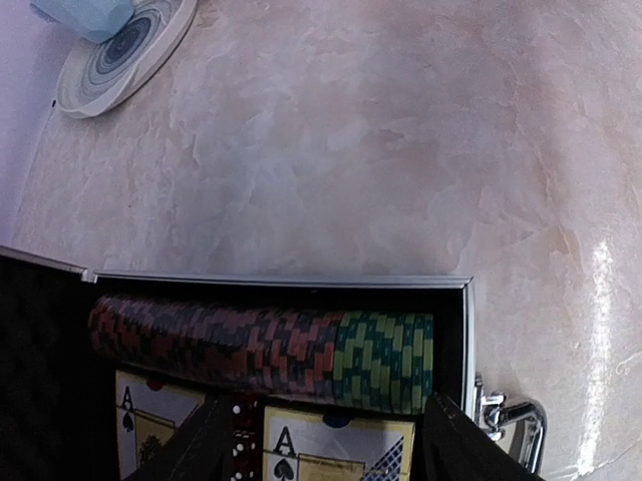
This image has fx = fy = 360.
(1) From this vantage point, how far off is the spot at pixel (505, 274), in cm?
Solution: approx. 14.9 cm
(2) From this vantage point, how far off is the spot at pixel (76, 396), in cm?
Solution: approx. 15.8 cm
(3) From this vantage point, how far off is the spot at pixel (415, 140), in cm?
Solution: approx. 17.7 cm
(4) From this vantage point, how far off is the spot at pixel (403, 210), in cm?
Solution: approx. 17.0 cm
(5) From this vantage point, how far off is the spot at pixel (248, 437), in cm?
Solution: approx. 14.5 cm
